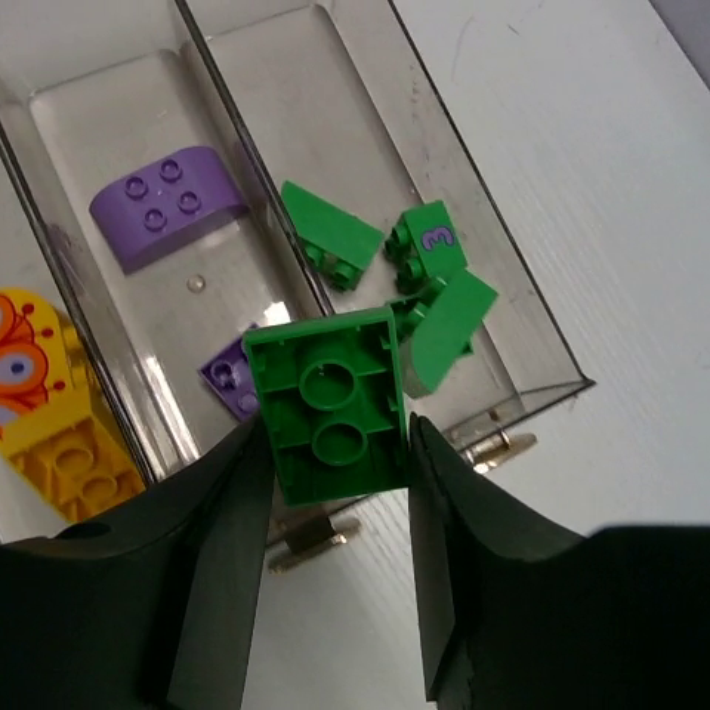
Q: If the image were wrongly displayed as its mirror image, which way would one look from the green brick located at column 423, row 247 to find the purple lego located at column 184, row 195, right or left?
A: right
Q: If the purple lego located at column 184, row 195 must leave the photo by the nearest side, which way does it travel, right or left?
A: left
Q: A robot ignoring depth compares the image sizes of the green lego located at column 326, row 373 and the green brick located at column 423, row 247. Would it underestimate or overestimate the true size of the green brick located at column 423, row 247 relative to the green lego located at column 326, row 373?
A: underestimate
